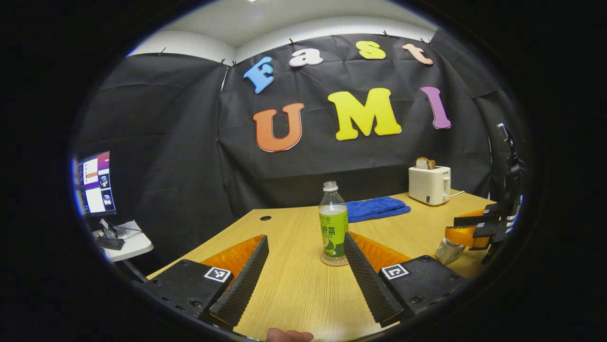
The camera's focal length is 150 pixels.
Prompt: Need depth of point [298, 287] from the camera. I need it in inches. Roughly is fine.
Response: About 8 inches.

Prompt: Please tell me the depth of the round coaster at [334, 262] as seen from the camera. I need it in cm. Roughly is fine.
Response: About 27 centimeters.

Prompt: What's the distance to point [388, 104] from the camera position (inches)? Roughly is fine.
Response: About 24 inches.

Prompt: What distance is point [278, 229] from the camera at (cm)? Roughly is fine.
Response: About 50 centimeters.

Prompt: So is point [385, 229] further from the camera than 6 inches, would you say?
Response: Yes.

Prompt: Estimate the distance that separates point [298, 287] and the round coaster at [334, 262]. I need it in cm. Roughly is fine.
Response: About 10 centimeters.

